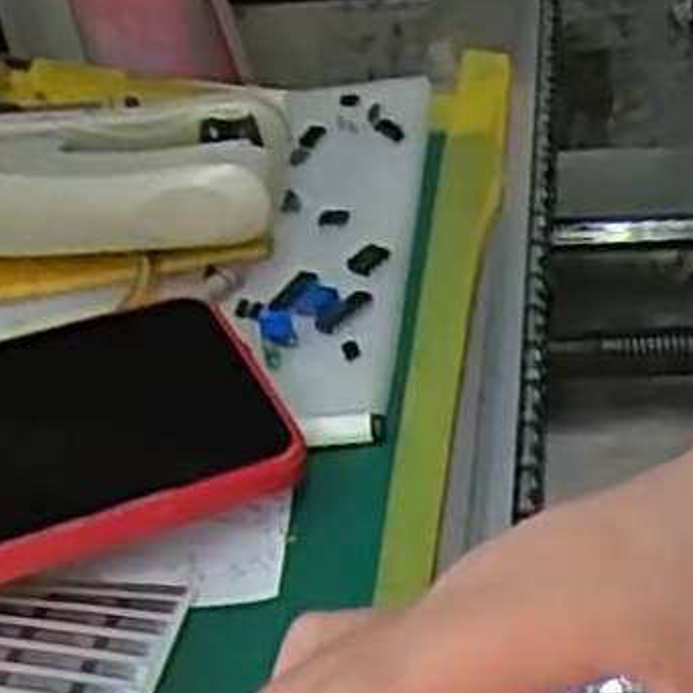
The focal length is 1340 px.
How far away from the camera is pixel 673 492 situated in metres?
0.212

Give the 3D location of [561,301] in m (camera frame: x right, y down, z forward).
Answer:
(0.097, -0.020, 0.604)

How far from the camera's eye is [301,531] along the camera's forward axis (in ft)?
1.134

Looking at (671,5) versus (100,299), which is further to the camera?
(671,5)

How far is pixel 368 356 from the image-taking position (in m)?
0.376

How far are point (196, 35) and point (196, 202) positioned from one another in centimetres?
23.4

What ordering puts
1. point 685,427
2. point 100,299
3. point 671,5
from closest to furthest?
point 100,299 < point 685,427 < point 671,5

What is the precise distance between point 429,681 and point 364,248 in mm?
253

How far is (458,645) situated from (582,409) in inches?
14.09

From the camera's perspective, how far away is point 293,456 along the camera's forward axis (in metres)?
0.342

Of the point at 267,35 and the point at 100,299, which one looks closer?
the point at 100,299

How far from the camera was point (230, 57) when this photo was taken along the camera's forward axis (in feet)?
2.046

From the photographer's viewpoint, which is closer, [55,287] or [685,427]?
[55,287]

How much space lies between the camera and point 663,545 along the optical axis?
0.647 feet

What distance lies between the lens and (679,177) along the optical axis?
68.3cm

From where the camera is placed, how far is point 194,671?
1.027 ft

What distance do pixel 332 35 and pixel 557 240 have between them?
0.799 feet

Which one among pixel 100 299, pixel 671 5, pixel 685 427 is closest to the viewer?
pixel 100 299

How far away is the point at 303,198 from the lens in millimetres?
452

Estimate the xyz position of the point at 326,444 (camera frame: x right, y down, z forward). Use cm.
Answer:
(-0.5, 2.6, 36.3)

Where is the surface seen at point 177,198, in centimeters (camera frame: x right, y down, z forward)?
(-4.8, -4.2, 40.3)

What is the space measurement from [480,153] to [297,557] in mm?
187

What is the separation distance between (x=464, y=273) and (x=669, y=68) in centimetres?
41.3
